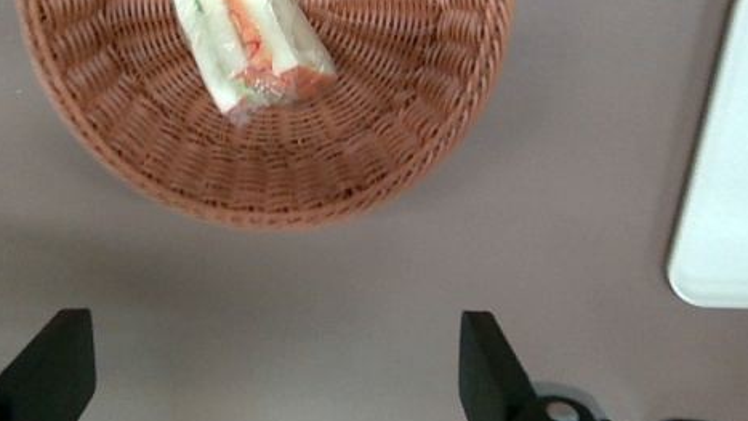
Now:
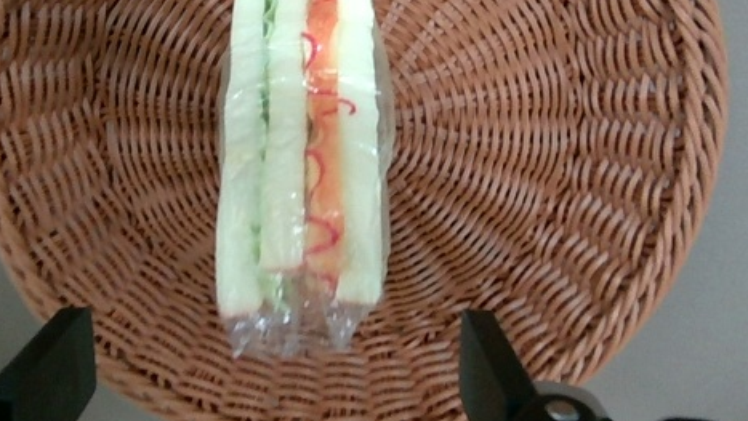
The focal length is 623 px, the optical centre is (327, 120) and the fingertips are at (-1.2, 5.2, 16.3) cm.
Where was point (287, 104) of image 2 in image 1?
out of view
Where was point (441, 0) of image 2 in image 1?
out of view
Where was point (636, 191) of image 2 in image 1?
out of view
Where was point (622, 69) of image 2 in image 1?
out of view
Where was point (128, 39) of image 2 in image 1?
[124, 23]
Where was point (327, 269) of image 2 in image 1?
[263, 63]
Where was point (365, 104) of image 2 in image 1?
out of view
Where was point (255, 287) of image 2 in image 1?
[232, 91]
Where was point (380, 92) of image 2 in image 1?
out of view
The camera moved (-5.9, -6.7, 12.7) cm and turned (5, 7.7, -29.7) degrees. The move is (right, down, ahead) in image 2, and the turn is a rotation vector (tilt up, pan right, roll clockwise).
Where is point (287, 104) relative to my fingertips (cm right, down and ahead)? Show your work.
Same point in image 1: out of view, so can't triangulate
Depth by eye ≈ 19.7 cm
Right of the camera = (x - centre x) · depth / focal length = (287 - 327) · 19.7 / 623 = -1.3 cm
Down from the camera = (y - centre y) · depth / focal length = (104 - 120) · 19.7 / 623 = -0.5 cm
Offset = (right, down, depth) - fingertips = (-1.3, -0.5, 19.7) - (-1.2, 5.2, 16.3) = (-0.1, -5.7, 3.4) cm
Is that point where the fingertips would close? no
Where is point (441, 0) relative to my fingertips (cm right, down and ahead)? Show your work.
Same point in image 1: out of view, so can't triangulate
Depth by eye ≈ 26.5 cm
Right of the camera = (x - centre x) · depth / focal length = (441 - 327) · 26.5 / 623 = 4.8 cm
Down from the camera = (y - centre y) · depth / focal length = (0 - 120) · 26.5 / 623 = -5.1 cm
Offset = (right, down, depth) - fingertips = (4.8, -5.1, 26.5) - (-1.2, 5.2, 16.3) = (6.0, -10.3, 10.2) cm
Is that point where the fingertips would close? no
